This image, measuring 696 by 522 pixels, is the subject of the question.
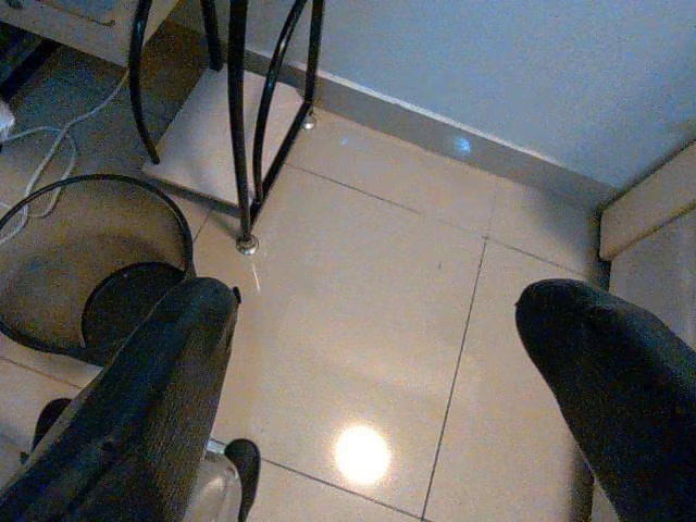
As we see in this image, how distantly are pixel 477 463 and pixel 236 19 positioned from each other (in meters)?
0.73

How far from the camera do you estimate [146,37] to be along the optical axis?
64.2 centimetres

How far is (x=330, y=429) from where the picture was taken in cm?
71.8

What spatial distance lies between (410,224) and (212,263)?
39.6cm

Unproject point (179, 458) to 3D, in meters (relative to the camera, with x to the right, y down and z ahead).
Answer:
(-0.026, 0.031, 0.068)

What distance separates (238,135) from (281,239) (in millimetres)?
296

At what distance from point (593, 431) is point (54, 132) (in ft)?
3.39

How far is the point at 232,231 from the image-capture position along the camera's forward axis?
2.792ft

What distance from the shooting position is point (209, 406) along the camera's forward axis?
8.3cm

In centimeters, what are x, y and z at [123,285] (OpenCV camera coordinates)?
(-38.9, 5.1, 75.9)

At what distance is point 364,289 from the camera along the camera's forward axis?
2.728 ft

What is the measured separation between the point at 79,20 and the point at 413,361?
72.0cm

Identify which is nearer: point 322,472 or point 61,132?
point 322,472

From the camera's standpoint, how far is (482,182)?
3.163ft

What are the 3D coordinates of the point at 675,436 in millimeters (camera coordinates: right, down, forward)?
(45, 25, 61)

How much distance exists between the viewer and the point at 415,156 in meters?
0.98

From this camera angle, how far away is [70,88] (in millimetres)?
907

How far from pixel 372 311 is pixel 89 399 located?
0.76 metres

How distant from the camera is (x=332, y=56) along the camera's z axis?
34.59 inches

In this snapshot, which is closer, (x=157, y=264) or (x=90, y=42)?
(x=90, y=42)
